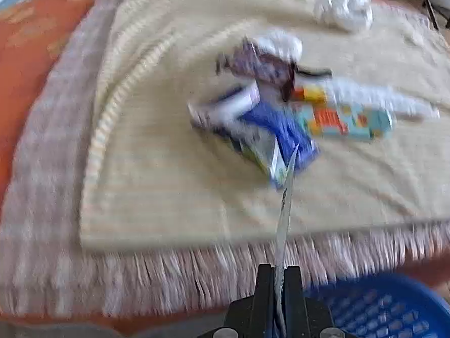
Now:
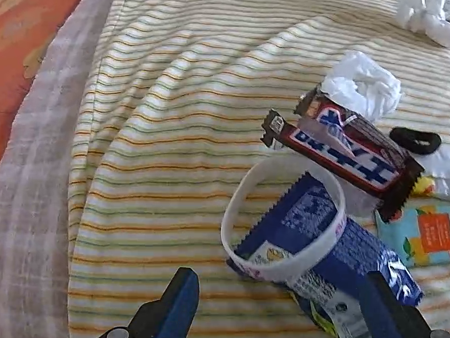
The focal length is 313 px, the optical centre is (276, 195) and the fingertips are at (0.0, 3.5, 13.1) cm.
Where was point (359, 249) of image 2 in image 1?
[269, 114]
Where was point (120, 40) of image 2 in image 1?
[124, 33]
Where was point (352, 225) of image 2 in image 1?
[265, 103]
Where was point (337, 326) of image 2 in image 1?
[255, 149]
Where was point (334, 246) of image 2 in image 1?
[252, 109]
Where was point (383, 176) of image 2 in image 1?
[280, 76]
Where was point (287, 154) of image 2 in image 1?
[228, 75]
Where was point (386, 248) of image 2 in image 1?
[287, 115]
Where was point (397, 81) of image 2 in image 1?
[299, 41]
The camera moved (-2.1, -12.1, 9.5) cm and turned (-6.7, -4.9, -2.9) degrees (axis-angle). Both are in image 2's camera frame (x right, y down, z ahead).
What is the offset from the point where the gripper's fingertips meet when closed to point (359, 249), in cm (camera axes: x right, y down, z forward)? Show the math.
In image 1: (269, 114)
Lens distortion: small
Without the rotation = (269, 114) rotated by (6.7, 4.9, 2.9) degrees = (301, 74)
Parallax in y = 74 − 249 = -175 px
Pixels from centre = 74 − 195 = -121 px
Depth = (focal length × move down − pixels from centre × move ahead) ÷ parallax = (313 × (-12.1) − (-121) × 9.5) ÷ (-175) = (-3787.3 − (-1149.5)) ÷ (-175) = -2637.8 ÷ (-175) = 15.1 cm
Right of the camera ≈ 4.2 cm
Down from the camera ≈ 2.7 cm
From the fingertips = (right, down, depth) − fingertips = (4.2, 2.7, 15.1) − (0.0, 3.5, 13.1) = (4.2, -0.8, 2.0) cm
Would the fingertips close on that exact spot? no
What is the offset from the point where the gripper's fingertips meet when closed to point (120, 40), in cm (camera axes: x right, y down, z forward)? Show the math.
In image 1: (124, 33)
Lens distortion: too large to triangulate
Depth ≈ 21.5 cm
Right of the camera ≈ -13.1 cm
Down from the camera ≈ -13.1 cm
From the fingertips = (right, down, depth) − fingertips = (-13.1, -13.1, 21.5) − (0.0, 3.5, 13.1) = (-13.1, -16.6, 8.4) cm
Would the fingertips close on that exact spot? no
